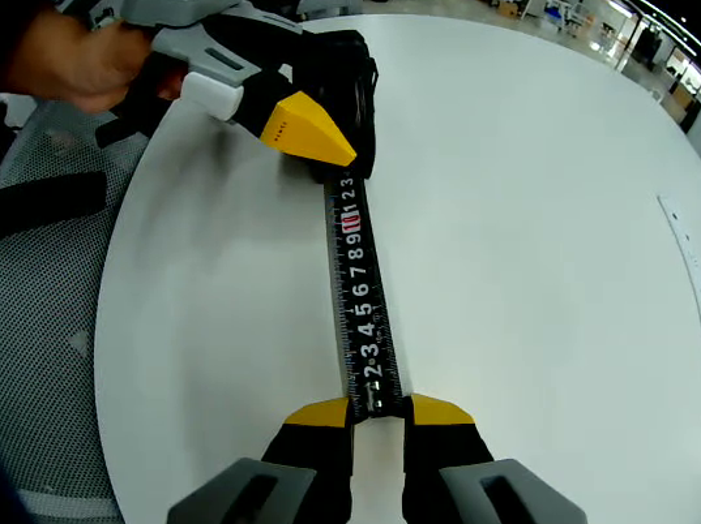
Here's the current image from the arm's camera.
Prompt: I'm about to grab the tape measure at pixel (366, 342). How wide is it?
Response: 22 millimeters

